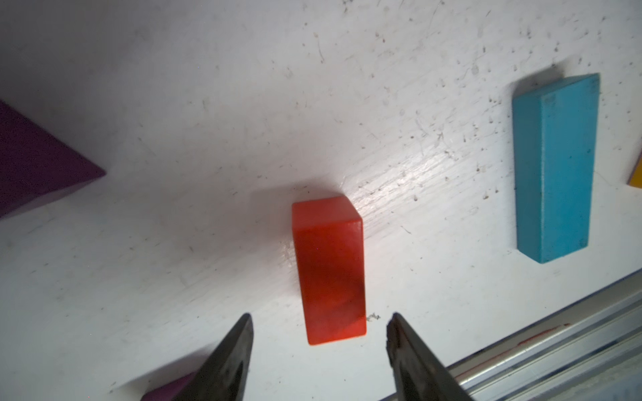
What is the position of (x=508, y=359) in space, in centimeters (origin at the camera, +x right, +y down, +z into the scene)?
(14.6, 11.8, 17.3)

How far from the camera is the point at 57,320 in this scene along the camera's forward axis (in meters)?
0.122

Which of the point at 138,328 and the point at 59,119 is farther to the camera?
the point at 138,328

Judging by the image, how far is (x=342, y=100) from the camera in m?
0.105

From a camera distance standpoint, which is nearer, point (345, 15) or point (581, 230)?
point (345, 15)

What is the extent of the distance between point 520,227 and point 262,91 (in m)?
0.161

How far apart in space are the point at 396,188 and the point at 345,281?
0.174ft

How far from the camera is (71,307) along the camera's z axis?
12.0cm

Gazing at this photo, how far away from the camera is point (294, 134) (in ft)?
0.352

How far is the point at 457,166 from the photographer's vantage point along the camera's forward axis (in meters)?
0.121

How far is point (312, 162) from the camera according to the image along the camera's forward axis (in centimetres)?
11.2

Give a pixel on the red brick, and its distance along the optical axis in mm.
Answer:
(328, 271), 101 mm

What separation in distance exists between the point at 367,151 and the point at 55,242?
6.24 inches

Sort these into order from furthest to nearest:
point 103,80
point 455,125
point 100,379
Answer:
point 100,379 > point 455,125 > point 103,80

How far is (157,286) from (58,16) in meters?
0.116

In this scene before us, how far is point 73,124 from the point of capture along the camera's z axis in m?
0.096

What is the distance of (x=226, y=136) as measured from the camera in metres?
0.104

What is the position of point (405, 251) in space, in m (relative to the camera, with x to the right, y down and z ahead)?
(0.051, 0.031, 0.134)
